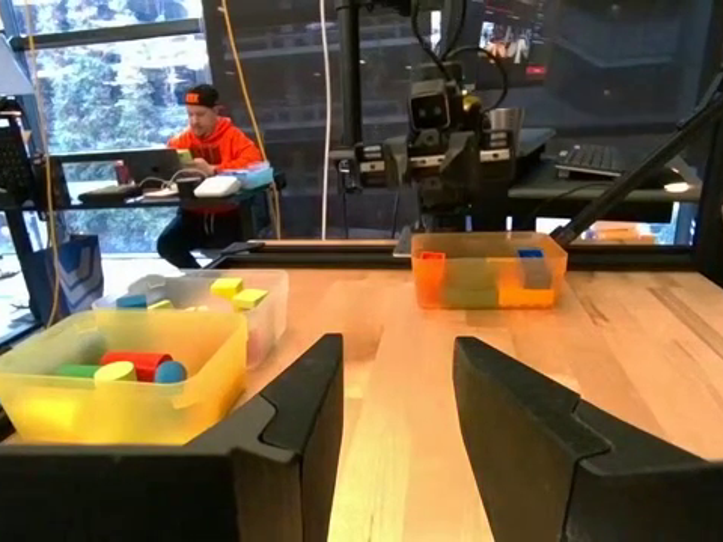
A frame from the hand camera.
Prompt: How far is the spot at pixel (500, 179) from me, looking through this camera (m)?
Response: 0.568 m

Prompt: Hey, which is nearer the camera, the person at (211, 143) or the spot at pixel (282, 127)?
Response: the person at (211, 143)

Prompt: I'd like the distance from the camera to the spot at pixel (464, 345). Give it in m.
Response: 0.101 m

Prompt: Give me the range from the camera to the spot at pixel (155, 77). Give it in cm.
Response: 343.4 cm

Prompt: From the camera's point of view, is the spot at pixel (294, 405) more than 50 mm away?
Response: yes

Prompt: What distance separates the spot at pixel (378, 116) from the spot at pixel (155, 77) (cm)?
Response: 165.4 cm

